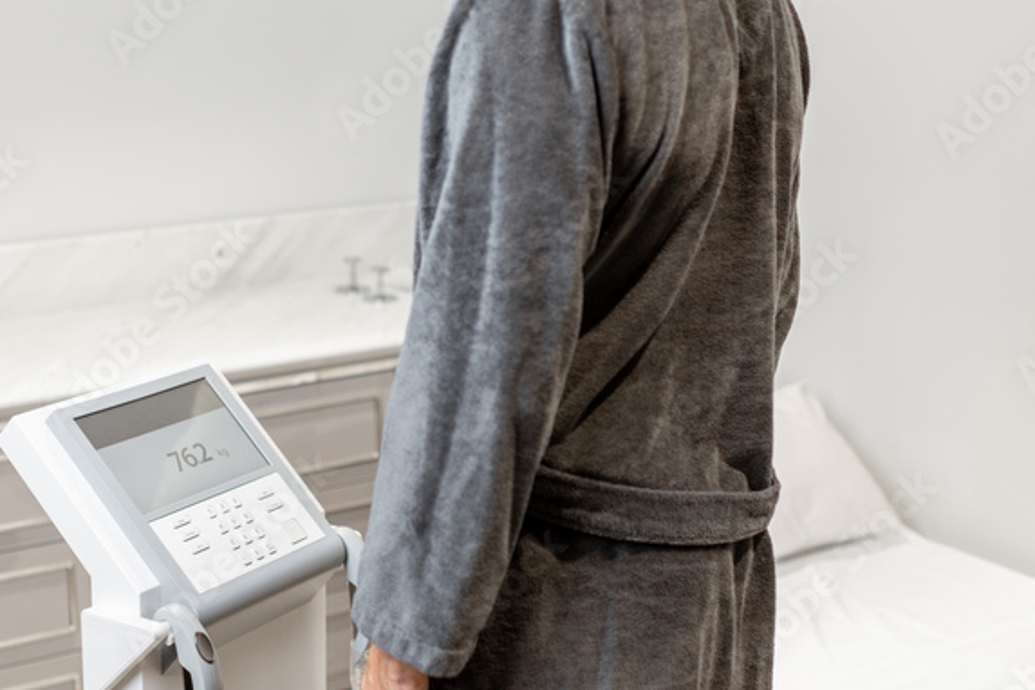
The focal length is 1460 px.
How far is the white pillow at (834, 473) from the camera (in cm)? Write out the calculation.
Endpoints: (795, 384), (795, 556)
Actual span ≈ 32.4 cm
Span in the image = 556 − 384 = 172 px
Distance = focal length × actual span / span in the image = 1460 × 32.4 / 172 = 275.0 cm
